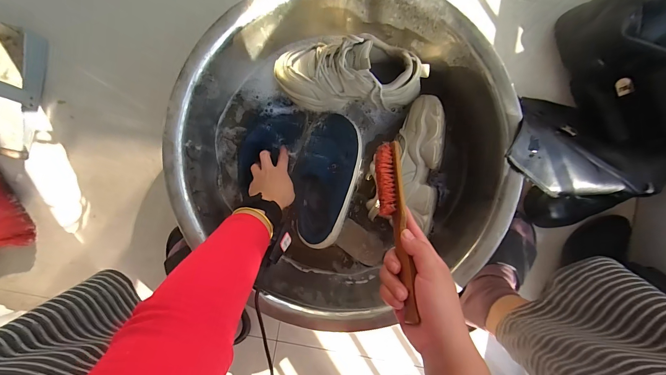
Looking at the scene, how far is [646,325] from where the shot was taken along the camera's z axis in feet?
1.092

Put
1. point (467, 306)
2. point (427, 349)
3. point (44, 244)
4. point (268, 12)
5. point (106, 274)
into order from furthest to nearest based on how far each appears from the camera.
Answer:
1. point (44, 244)
2. point (467, 306)
3. point (268, 12)
4. point (106, 274)
5. point (427, 349)

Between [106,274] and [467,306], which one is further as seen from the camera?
[467,306]

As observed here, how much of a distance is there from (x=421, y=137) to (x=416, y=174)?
0.210 feet

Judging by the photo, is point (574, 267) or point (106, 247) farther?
point (106, 247)

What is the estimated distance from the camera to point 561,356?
1.155ft

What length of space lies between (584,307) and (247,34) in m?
0.642

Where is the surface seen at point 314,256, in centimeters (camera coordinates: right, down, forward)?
(-3.7, 13.7, 59.8)

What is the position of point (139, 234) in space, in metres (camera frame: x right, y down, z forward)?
(-0.431, 0.105, 0.674)

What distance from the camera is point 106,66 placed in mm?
702

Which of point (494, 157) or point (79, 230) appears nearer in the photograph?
point (494, 157)

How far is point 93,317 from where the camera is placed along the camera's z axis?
1.234 feet

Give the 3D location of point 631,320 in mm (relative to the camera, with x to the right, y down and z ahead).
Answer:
(343, 152, 347)

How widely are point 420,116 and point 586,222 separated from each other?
0.461 metres

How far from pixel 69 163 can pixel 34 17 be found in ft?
1.031

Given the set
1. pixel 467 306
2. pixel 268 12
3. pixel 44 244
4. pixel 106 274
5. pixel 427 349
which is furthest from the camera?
pixel 44 244

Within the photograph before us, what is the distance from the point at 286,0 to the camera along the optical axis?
19.16 inches

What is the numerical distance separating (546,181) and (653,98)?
26.9 centimetres

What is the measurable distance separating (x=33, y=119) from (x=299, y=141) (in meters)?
0.570

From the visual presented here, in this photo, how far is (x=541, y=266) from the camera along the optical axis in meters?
0.676

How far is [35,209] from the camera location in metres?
0.656

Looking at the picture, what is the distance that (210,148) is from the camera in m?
0.604

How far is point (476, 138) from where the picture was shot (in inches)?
21.63
